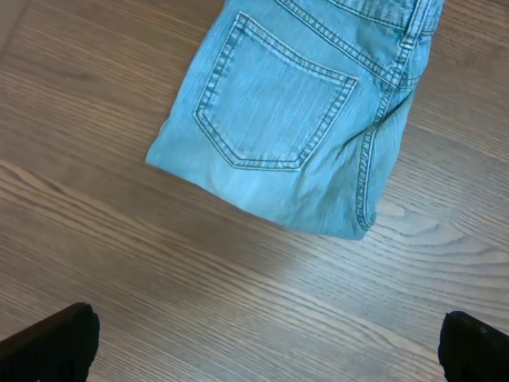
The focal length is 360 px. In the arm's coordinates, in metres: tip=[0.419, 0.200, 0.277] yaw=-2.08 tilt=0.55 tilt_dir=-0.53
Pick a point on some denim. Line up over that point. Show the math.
Denim: pixel (281, 133)
Spot straight below the gripper: (266, 255)
Gap right in the image ~ 0.013 m
Gap up in the image ~ 0.117 m
Image right, in the arm's axes = (cos(yaw), sin(yaw)) = (cos(-2.08), sin(-2.08)) = (-0.487, -0.873)
Image up, in the arm's axes = (-sin(yaw), cos(yaw)) = (0.873, -0.487)
Move = gap right * image right + gap up * image up = 0.013 * (-0.487, -0.873) + 0.117 * (0.873, -0.487) = (0.096, -0.068) m
Target = tip + move = (0.419, 0.200) + (0.096, -0.068) = (0.515, 0.132) m
Length of the move = sqrt(0.096**2 + (-0.068)**2) = 0.118 m
Already lined up (within 0.02 m)? 0.118 >= 0.02, so no
